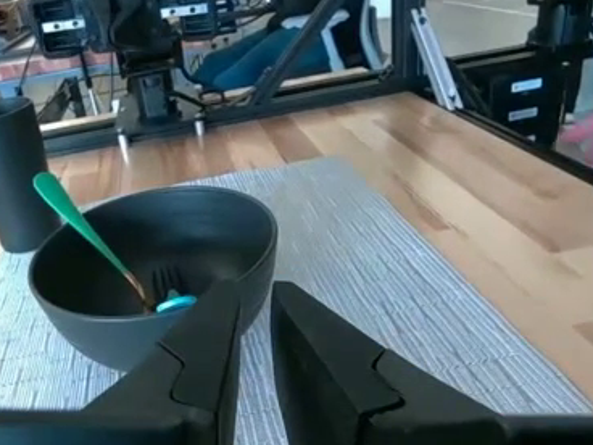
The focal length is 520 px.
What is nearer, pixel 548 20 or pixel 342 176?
pixel 342 176

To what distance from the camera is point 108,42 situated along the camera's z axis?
479mm

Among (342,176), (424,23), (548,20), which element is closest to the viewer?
(342,176)

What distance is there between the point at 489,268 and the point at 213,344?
0.36m

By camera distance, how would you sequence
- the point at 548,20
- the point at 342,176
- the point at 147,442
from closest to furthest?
the point at 147,442, the point at 342,176, the point at 548,20

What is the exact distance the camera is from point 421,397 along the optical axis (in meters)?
0.07

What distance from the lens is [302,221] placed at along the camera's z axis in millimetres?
483

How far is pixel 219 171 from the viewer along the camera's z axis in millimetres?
600

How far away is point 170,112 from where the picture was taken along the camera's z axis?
735mm

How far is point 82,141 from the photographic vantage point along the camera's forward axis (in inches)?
28.28

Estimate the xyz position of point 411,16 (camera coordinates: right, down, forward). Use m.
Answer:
(0.156, -0.284, 0.750)

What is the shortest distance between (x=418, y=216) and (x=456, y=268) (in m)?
0.08

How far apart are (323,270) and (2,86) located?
5.490 ft

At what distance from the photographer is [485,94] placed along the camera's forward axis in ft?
2.67

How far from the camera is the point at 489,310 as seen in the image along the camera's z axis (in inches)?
14.44

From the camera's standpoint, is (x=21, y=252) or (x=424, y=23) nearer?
(x=21, y=252)

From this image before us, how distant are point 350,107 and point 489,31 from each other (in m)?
3.17

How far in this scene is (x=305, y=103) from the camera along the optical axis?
2.524 ft

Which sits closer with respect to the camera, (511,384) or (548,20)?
(511,384)

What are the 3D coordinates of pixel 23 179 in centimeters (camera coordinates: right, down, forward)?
(-24.2, -3.8, 43.3)

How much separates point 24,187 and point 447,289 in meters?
0.36

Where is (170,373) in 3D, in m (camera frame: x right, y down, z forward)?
(-0.016, 0.019, 0.064)

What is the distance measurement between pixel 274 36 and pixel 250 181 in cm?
154.3
